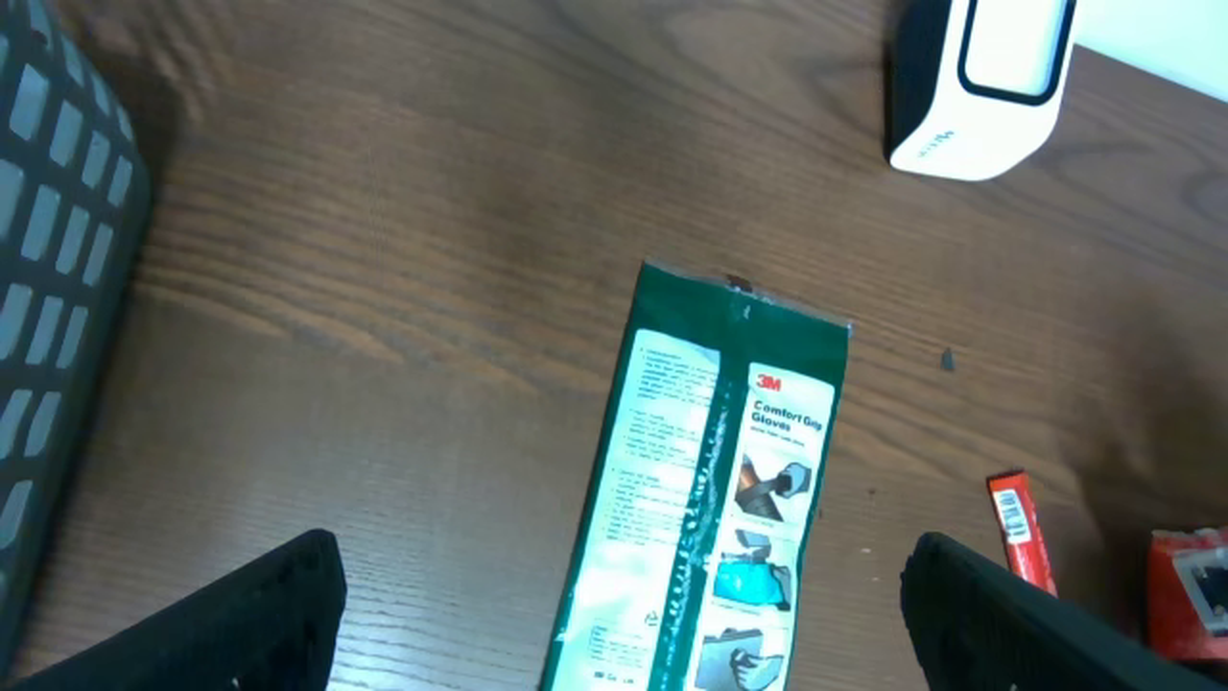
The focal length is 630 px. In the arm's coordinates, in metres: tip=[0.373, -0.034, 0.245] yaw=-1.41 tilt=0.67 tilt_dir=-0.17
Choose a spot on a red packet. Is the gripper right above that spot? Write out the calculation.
Red packet: pixel (1008, 486)
Where the gripper would land: (500, 483)
Error right in the picture ≈ 0.330 m
Error up in the picture ≈ -0.004 m
Picture right, in the arm's axes = (cos(yaw), sin(yaw)) = (cos(-1.41), sin(-1.41)) = (0.160, -0.987)
Picture up, in the arm's axes = (-sin(yaw), cos(yaw)) = (0.987, 0.160)
Move = error right · picture right + error up · picture up = 0.330 · (0.160, -0.987) + (-0.004) · (0.987, 0.160) = (0.049, -0.326) m
Goal = tip + move = (0.373, -0.034) + (0.049, -0.326) = (0.422, -0.360) m
Length of the move = √(0.049² + (-0.326)²) = 0.330 m
Lined up (within 0.02 m)? 0.330 ≥ 0.02, so no
